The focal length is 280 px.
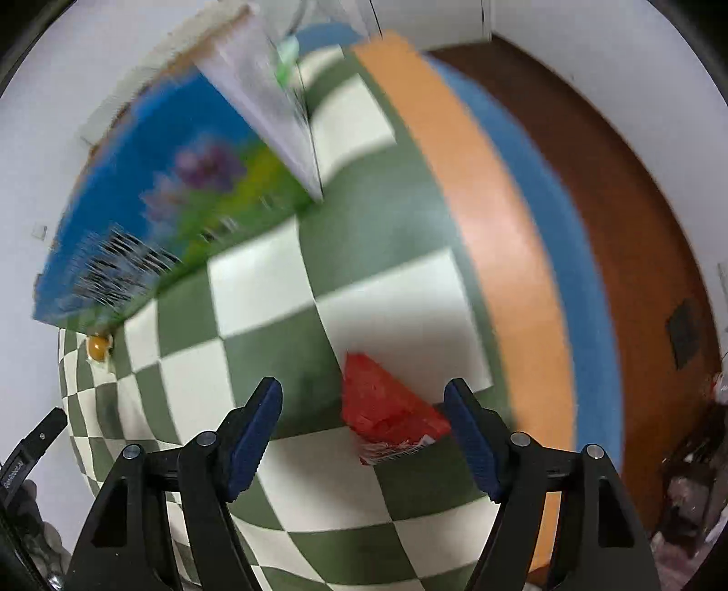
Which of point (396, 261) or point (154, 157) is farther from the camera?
point (396, 261)

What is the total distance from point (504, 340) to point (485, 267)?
0.039m

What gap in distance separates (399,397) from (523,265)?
9.3 centimetres

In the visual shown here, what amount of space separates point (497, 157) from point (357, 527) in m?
0.247

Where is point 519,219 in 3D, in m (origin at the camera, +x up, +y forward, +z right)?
(0.048, 0.131, 0.085)

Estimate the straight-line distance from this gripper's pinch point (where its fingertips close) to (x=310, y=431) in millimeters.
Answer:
56

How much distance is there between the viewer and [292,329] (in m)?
0.163

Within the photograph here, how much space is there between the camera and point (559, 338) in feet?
0.407

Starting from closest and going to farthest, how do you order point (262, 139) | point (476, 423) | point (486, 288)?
point (476, 423) < point (262, 139) < point (486, 288)

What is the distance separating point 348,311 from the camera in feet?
0.505

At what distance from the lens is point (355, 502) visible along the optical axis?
0.475ft

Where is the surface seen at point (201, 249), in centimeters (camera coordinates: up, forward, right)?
(4.1, 17.0, -11.2)

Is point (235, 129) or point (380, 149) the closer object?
point (235, 129)

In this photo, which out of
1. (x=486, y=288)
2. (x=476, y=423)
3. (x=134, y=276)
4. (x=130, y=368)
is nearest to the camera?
(x=476, y=423)

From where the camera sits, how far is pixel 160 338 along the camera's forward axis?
7.91 inches

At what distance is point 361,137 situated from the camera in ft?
0.517

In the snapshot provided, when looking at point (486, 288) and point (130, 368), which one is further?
point (130, 368)

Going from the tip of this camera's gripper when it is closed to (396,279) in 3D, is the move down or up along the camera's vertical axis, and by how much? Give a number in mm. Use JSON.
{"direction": "up", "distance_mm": 52}

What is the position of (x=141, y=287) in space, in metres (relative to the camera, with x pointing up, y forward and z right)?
(0.017, 0.185, -0.187)

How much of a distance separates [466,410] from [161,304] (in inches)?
9.63

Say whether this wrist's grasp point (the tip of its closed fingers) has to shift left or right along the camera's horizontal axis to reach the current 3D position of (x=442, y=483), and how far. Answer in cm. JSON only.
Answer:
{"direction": "right", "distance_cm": 4.4}

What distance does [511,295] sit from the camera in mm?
131

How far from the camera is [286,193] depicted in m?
0.147

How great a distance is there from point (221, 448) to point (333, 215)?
0.444 ft

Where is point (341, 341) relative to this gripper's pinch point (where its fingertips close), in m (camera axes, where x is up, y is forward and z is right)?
(0.018, 0.025, -0.013)

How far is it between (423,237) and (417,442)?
10.3 cm

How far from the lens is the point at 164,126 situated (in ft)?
0.256
